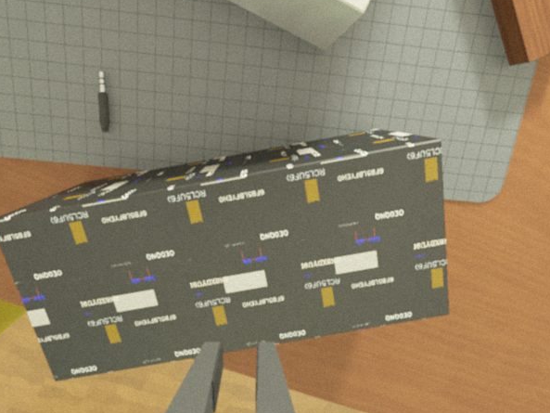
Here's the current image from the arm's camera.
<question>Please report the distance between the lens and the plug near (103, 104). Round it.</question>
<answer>24 cm</answer>
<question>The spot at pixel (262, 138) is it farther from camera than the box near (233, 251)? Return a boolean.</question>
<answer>True</answer>
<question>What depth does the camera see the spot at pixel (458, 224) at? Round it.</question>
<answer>29 cm</answer>
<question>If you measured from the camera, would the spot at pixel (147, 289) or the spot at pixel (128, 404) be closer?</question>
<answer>The spot at pixel (147, 289)</answer>
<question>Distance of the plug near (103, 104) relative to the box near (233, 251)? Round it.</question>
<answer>15 cm</answer>
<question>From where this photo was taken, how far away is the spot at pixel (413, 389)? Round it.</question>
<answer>33 cm</answer>
